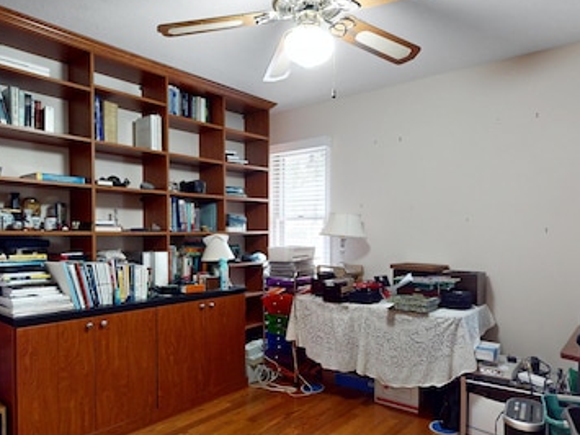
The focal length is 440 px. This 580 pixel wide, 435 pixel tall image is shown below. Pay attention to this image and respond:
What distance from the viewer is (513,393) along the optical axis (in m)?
2.74

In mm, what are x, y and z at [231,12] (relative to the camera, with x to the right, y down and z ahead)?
(-335, -1096, 2379)

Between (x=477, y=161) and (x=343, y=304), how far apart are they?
1.46m

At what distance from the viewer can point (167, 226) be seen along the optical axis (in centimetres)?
308

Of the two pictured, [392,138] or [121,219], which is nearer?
[121,219]

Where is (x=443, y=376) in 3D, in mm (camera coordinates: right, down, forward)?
(911, 988, 2852)

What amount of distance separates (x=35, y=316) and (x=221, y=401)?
1.55 meters

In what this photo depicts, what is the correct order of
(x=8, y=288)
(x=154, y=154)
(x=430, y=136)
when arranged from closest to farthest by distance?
(x=8, y=288), (x=154, y=154), (x=430, y=136)

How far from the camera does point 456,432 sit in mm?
2860

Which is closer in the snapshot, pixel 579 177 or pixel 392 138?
pixel 579 177

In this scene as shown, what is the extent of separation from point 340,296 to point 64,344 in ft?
6.30

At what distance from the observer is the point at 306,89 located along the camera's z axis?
382 cm

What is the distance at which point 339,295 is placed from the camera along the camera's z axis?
327cm

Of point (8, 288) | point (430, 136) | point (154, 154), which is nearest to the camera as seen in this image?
point (8, 288)

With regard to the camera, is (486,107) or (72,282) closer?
(72,282)

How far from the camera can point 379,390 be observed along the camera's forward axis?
10.7 ft

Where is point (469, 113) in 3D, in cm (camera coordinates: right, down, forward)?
(128, -76, 357)

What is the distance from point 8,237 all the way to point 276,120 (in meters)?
2.88

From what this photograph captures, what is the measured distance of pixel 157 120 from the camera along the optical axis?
10.00 ft

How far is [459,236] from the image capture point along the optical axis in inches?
141

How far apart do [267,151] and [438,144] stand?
1409 mm

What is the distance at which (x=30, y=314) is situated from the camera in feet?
6.78

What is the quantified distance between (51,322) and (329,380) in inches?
90.7
